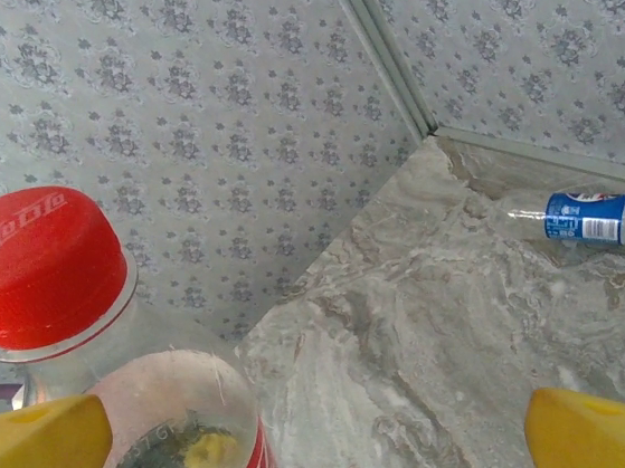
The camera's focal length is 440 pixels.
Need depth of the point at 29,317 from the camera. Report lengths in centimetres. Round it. 10 centimetres
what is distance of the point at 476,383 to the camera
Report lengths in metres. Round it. 0.49 metres
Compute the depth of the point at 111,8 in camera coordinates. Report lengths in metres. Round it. 0.55 metres
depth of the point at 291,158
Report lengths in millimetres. 750 millimetres
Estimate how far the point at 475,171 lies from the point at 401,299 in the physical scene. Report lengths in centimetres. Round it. 24 centimetres
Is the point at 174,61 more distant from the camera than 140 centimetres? No
